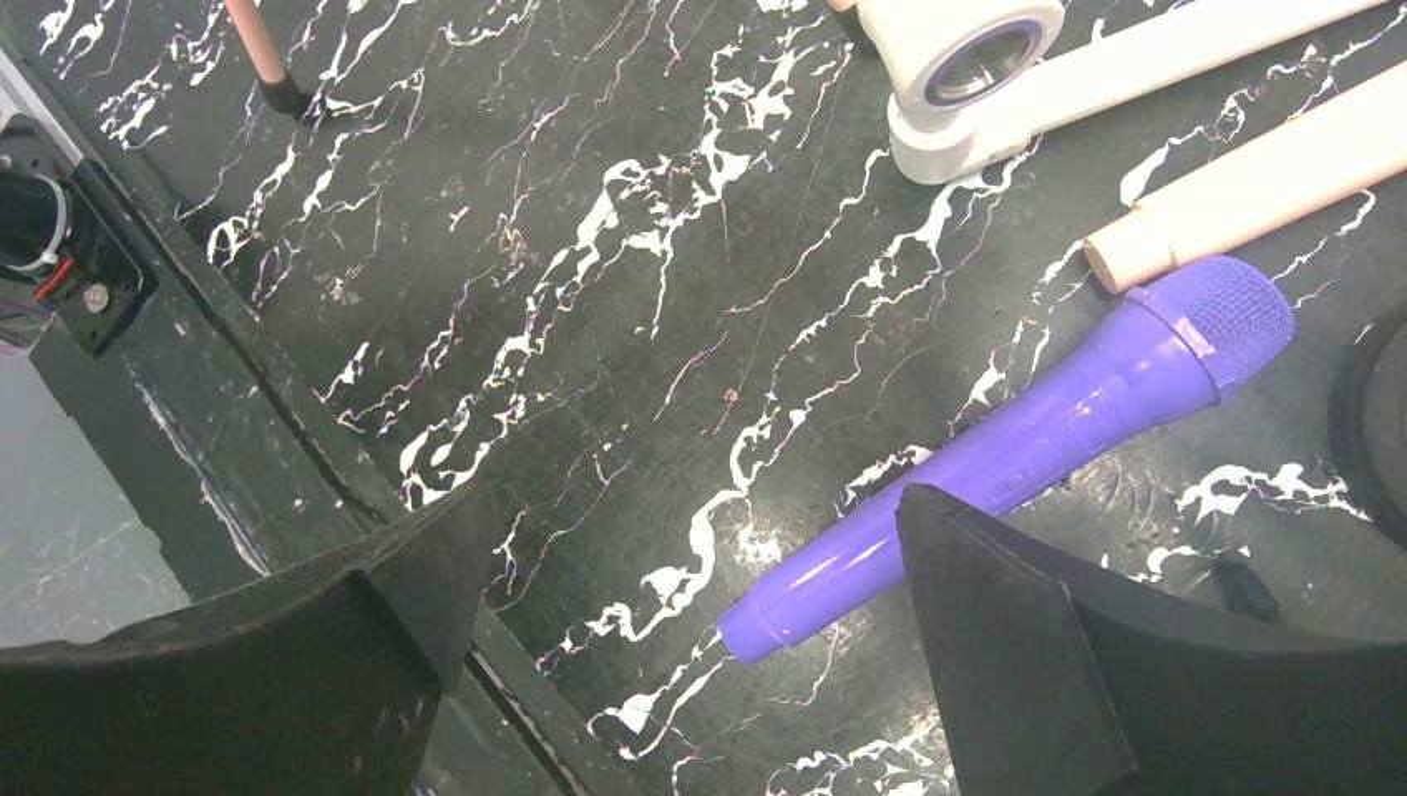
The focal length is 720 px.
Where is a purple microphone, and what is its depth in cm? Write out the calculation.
Location: (1198, 327)
Edge pixels: (750, 589), (1276, 289)
Size in the image = √((1276 − 750)² + (589 − 289)²) = 606 px
Real size ≈ 21.3 cm
Distance from the camera = focal length × real size / size in the image = 720 × 21.3 / 606 = 25.3 cm
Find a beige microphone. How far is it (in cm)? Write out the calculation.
Location: (1336, 150)
Edge pixels: (1240, 147), (1279, 225)
Size in the image = √((1279 − 1240)² + (225 − 147)²) = 87 px
Real size ≈ 3.1 cm
Distance from the camera = focal length × real size / size in the image = 720 × 3.1 / 87 = 25.7 cm
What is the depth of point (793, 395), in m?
0.321
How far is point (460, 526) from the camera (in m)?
0.129
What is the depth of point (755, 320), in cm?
32.9
